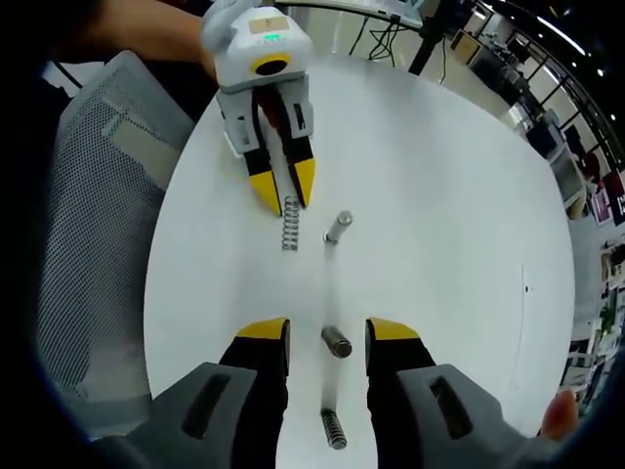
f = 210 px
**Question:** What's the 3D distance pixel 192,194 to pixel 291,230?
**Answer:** 12.2 cm

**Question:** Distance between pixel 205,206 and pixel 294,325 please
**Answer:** 15.2 cm

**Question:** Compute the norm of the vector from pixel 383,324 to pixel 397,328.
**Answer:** 0.8 cm

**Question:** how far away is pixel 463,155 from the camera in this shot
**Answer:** 28.5 cm

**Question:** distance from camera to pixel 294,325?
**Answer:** 17.5 cm

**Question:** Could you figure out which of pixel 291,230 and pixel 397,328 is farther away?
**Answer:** pixel 291,230

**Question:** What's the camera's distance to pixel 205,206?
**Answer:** 19.8 cm

